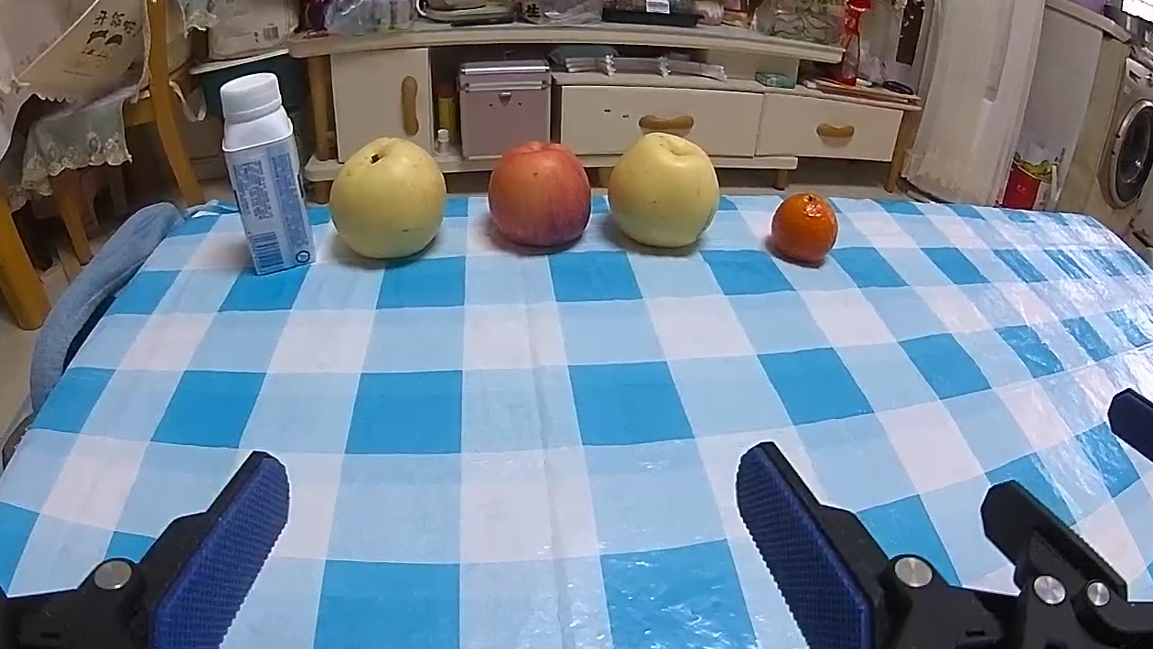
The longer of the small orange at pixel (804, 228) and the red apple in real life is the red apple.
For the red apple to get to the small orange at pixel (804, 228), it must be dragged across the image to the right.
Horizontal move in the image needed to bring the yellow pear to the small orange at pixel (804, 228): right.
